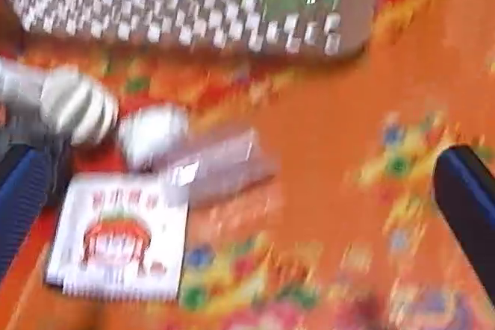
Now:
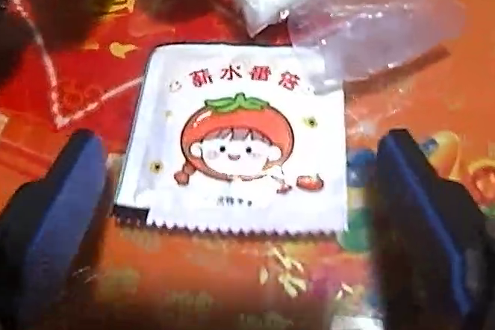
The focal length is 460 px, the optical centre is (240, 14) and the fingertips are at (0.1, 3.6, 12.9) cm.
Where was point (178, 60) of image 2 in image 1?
[85, 188]
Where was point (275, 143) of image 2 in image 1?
[140, 241]
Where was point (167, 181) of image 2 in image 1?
[74, 267]
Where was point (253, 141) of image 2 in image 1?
[126, 239]
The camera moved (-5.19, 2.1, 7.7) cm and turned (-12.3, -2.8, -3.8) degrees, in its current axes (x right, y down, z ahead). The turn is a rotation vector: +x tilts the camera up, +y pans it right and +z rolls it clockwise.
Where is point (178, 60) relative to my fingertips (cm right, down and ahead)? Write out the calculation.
Same point in image 1: (85, 188)
Lens distortion: too large to triangulate
Estimated depth ≈ 15.5 cm
Right of the camera = (x - centre x) × depth / focal length = (178 - 240) × 15.5 / 460 = -2.1 cm
Down from the camera = (y - centre y) × depth / focal length = (60 - 14) × 15.5 / 460 = 1.6 cm
Offset = (right, down, depth) - fingertips = (-2.1, 1.6, 15.5) - (0.1, 3.6, 12.9) = (-2.2, -2.0, 2.6) cm
Between the fingers? no
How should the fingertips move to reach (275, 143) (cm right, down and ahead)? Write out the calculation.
Same point in image 1: (140, 241)
Lens distortion: too large to triangulate
Estimated depth ≈ 12.9 cm
Right of the camera = (x - centre x) × depth / focal length = (275 - 240) × 12.9 / 460 = 1.0 cm
Down from the camera = (y - centre y) × depth / focal length = (143 - 14) × 12.9 / 460 = 3.6 cm
Offset = (right, down, depth) - fingertips = (1.0, 3.6, 12.9) - (0.1, 3.6, 12.9) = (0.9, 0.0, 0.0) cm
Between the fingers? yes
